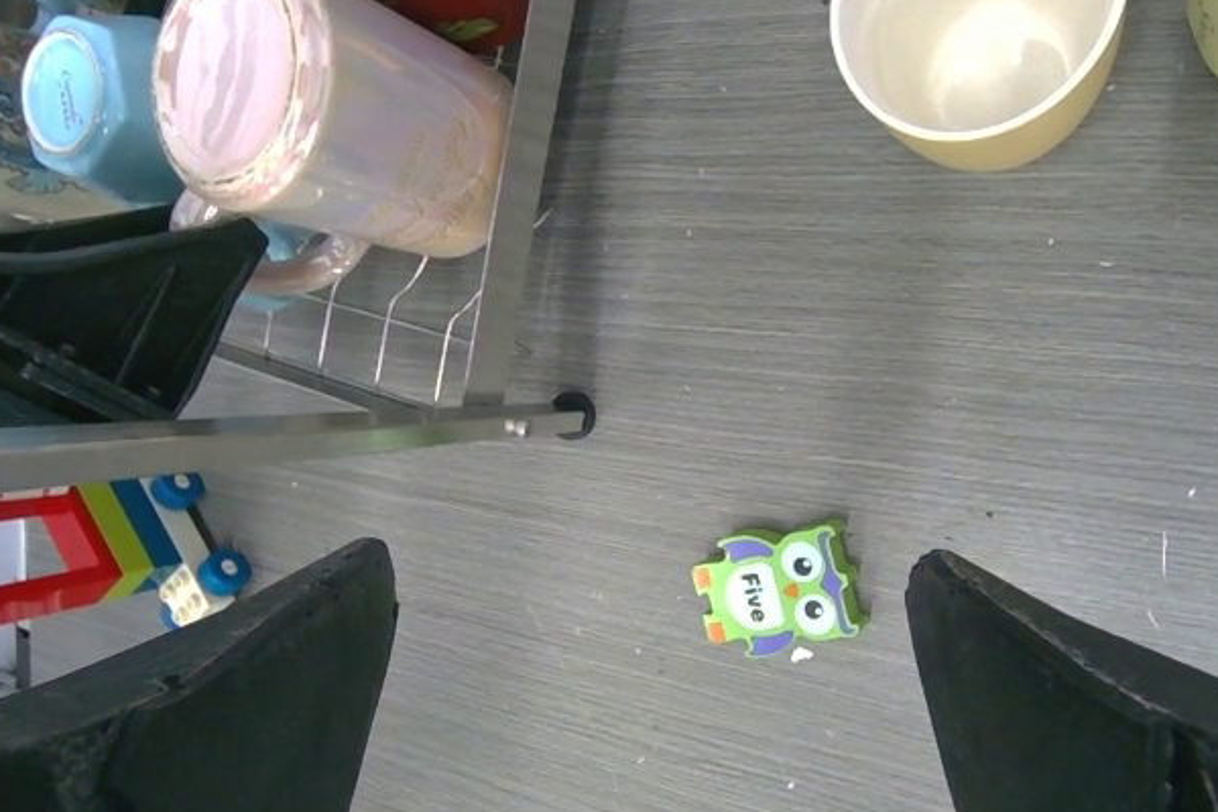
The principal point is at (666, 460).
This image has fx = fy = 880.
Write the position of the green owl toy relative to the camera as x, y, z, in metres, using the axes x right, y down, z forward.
(0.050, 0.053, 0.380)

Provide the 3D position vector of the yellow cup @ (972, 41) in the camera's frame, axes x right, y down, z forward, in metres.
(0.118, -0.161, 0.337)

